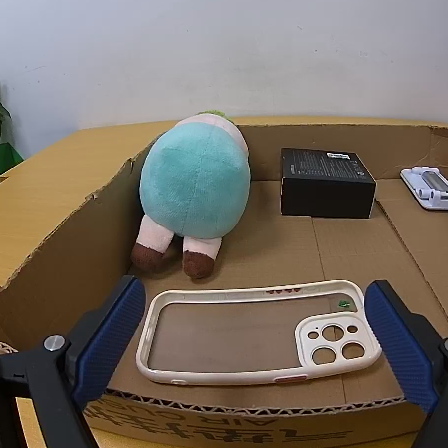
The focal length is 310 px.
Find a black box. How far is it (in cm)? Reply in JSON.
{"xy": [324, 180], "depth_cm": 30.1}
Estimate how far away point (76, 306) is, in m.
0.164
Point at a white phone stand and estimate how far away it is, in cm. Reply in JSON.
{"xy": [432, 189], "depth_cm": 32.0}
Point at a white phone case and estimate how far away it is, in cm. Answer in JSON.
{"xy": [258, 332], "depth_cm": 18.7}
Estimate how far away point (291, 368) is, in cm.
15.1
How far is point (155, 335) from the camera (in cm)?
18.2
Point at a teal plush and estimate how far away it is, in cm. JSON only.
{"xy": [195, 180], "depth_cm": 21.9}
